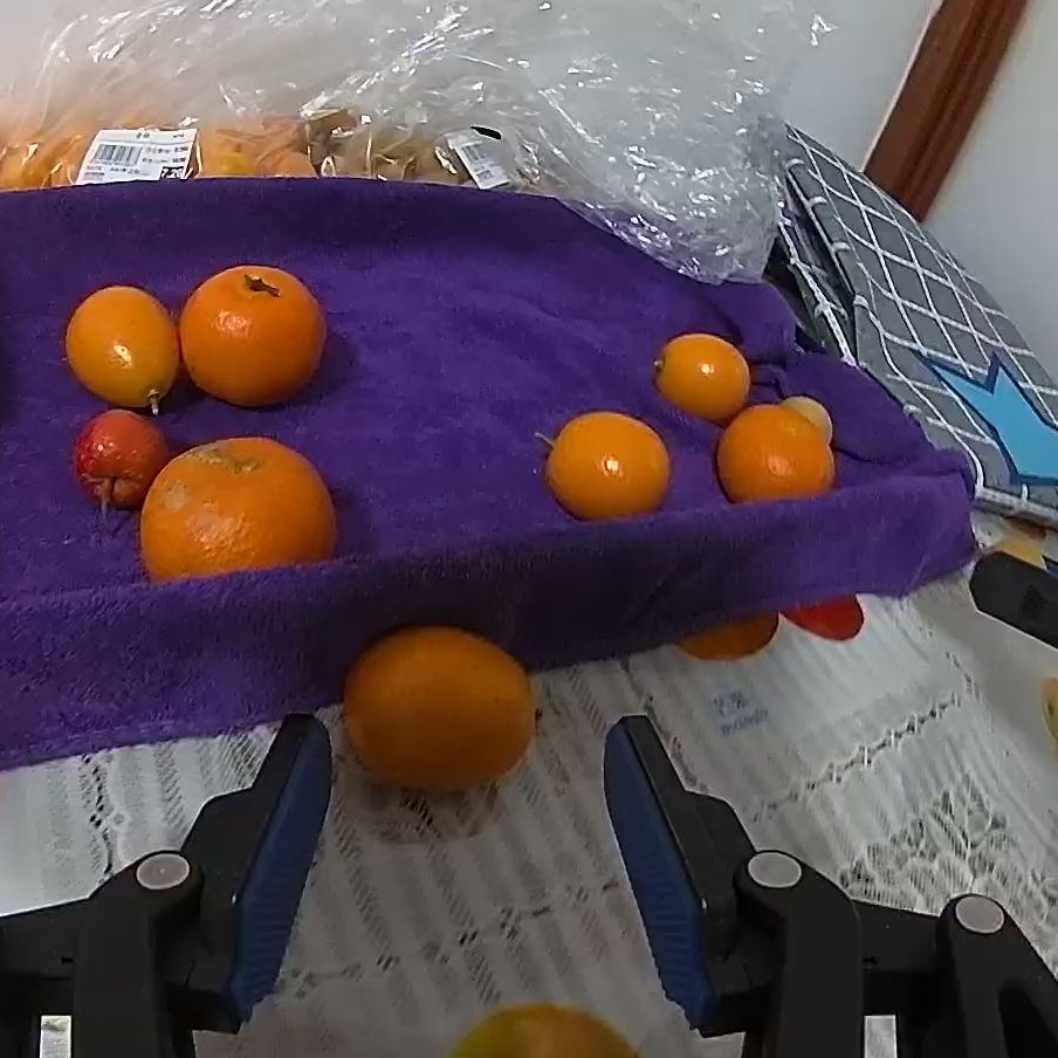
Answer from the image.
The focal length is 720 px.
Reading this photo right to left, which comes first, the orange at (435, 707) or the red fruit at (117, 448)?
The orange

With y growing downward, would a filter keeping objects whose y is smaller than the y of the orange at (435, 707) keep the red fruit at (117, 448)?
Yes

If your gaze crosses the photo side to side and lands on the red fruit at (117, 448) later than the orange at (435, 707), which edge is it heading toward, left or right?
Left

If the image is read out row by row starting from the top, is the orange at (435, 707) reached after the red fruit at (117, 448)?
Yes

